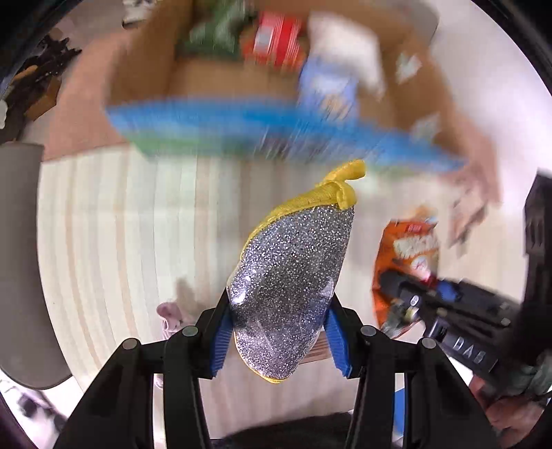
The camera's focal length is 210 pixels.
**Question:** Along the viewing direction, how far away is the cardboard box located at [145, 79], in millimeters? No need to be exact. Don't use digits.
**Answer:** One hundred twenty-two millimetres.

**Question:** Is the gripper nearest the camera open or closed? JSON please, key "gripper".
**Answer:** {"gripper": "closed on an object"}

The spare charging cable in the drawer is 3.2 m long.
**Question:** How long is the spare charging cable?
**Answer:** The spare charging cable is 3.2 m long.

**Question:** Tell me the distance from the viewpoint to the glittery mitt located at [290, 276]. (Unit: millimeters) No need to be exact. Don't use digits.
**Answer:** Eighty-seven millimetres.

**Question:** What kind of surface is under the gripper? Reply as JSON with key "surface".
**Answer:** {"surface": "table with a striped, light-coloured top"}

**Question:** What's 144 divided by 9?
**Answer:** 16

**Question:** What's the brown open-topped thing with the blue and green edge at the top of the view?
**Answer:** a cardboard box

